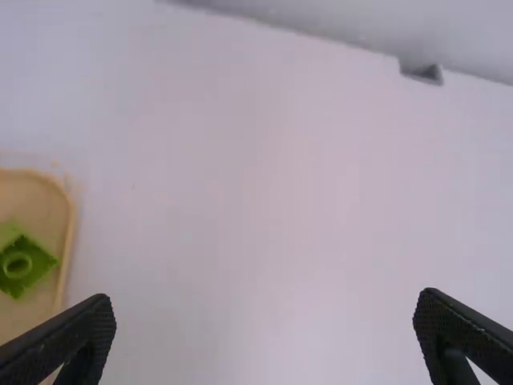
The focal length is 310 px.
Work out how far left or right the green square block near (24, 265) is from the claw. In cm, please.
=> It's 15cm to the left.
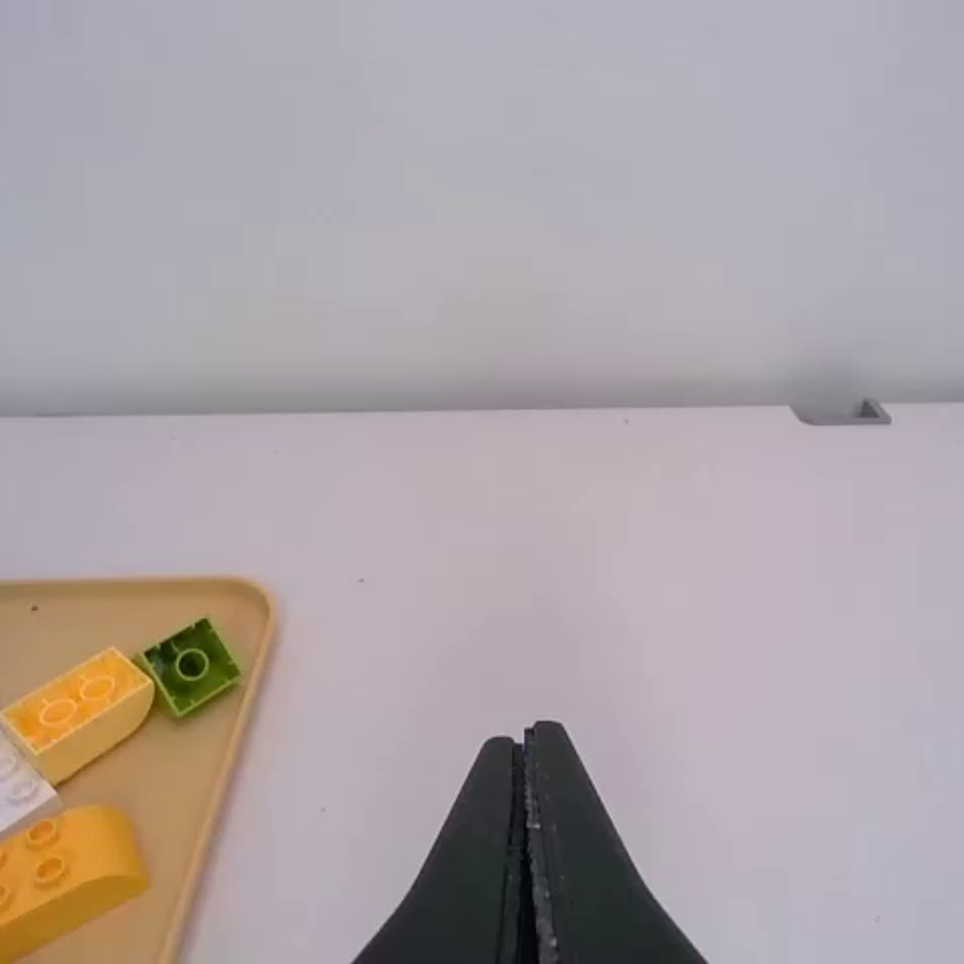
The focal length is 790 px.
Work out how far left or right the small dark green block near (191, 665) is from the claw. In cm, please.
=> It's 14cm to the left.
